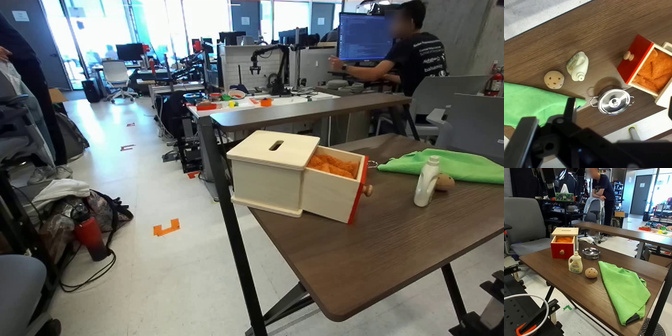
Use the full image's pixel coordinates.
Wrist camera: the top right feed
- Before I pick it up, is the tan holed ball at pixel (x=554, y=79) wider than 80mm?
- No
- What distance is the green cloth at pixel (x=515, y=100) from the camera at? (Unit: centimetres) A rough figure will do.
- 47cm
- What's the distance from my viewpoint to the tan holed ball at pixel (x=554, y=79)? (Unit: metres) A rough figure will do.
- 0.44m
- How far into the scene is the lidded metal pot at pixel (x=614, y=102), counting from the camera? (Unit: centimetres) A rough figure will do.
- 52cm
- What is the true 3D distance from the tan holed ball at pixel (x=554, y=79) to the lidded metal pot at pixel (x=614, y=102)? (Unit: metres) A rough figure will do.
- 0.20m
